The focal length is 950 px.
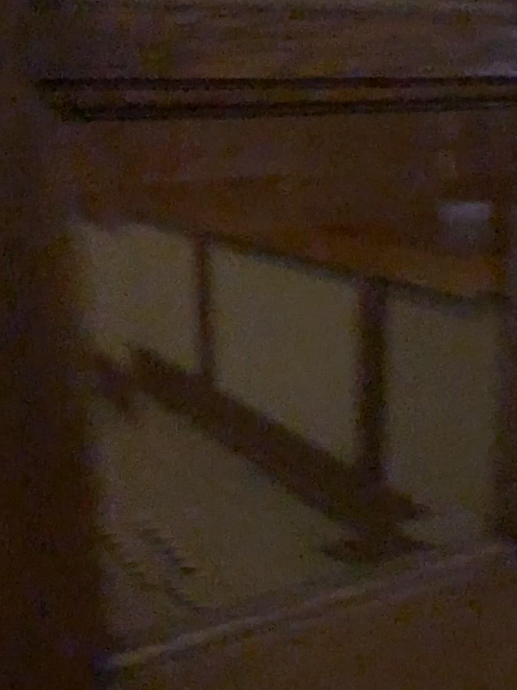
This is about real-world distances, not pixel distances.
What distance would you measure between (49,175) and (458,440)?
218cm

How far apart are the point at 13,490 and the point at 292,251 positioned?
261 centimetres

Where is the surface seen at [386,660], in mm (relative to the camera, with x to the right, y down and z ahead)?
(94, 232, 686)

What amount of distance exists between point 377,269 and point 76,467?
2.29 m

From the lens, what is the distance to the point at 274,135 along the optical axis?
311 centimetres

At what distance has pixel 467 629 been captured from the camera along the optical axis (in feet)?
2.47

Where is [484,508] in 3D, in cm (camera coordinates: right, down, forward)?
(18, 13, 75)

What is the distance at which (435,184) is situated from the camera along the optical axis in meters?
2.39

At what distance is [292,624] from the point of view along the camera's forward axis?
632 millimetres

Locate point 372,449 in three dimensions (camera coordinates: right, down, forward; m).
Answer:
(0.35, 0.32, 2.89)

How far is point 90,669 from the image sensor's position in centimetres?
54

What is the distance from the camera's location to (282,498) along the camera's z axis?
3393mm

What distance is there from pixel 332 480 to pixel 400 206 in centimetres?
98

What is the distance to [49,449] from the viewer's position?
1.58 feet

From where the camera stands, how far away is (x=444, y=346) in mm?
2517

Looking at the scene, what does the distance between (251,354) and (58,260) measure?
2985 mm

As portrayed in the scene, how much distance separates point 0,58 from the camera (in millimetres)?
444
